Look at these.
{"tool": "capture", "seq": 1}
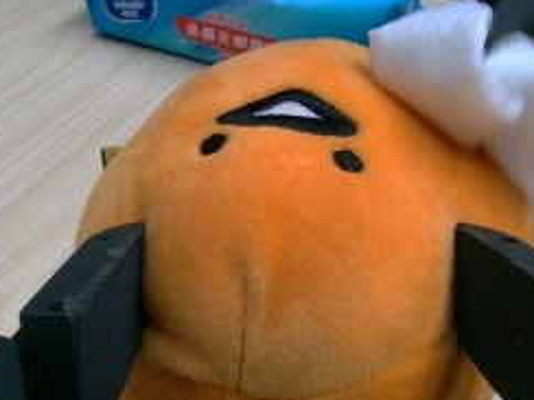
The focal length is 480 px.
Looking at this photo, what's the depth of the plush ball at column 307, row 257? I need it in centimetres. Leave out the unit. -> 7.6
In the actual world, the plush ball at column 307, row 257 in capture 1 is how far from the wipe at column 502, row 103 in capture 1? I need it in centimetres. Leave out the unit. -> 5.7
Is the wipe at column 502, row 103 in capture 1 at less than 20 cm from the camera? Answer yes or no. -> Yes.
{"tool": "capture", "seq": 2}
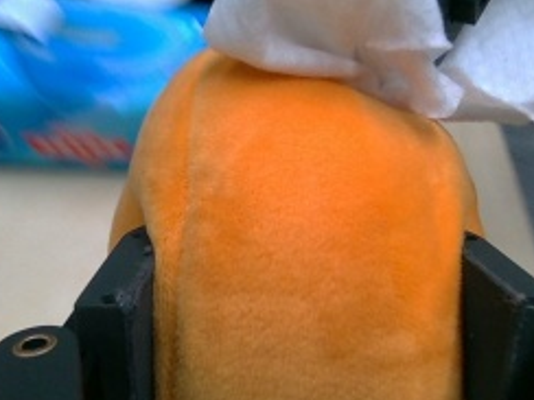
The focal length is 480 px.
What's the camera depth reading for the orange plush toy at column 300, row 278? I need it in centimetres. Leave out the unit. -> 7.4
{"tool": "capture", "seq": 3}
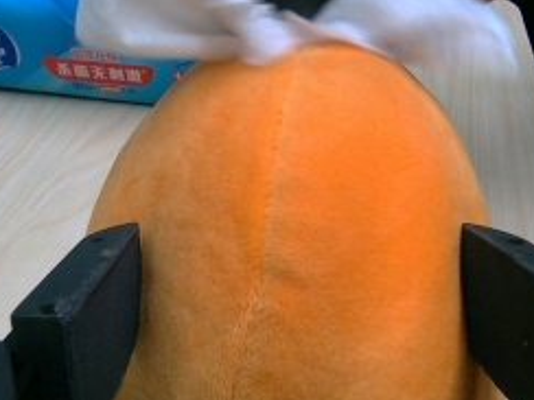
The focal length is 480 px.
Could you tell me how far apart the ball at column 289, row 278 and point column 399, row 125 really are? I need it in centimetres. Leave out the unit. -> 3.6
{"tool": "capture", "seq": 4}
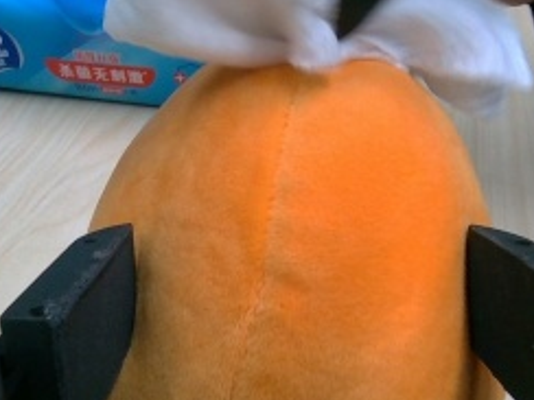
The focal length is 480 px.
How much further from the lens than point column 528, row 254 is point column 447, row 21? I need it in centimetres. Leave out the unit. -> 4.1
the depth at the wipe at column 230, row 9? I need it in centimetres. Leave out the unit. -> 10.0
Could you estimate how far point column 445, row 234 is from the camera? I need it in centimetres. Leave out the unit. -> 8.8
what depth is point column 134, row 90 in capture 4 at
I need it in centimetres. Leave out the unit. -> 26.2
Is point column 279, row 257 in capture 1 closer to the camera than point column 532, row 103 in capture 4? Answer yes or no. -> Yes.
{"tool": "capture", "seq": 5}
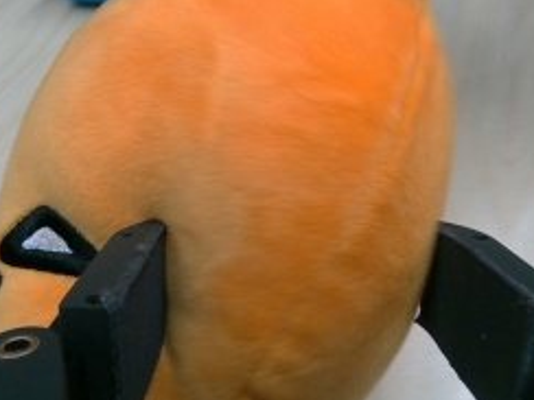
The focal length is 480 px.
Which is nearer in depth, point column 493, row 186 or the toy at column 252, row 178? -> toy at column 252, row 178
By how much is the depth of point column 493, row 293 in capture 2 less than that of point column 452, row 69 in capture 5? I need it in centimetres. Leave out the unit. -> 17.8
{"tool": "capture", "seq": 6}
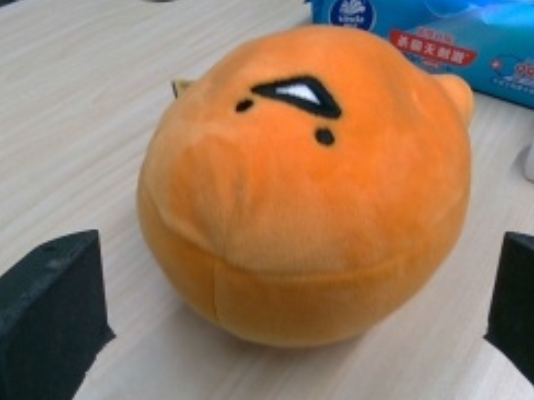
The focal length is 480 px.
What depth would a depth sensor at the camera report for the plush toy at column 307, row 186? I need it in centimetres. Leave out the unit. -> 12.7
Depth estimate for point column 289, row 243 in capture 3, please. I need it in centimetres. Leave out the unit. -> 7.6
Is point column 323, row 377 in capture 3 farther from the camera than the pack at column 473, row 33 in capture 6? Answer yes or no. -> No.
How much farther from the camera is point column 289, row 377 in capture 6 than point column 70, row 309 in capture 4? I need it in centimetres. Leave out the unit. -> 12.5
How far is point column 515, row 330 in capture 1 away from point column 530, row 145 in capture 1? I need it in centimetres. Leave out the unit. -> 4.8
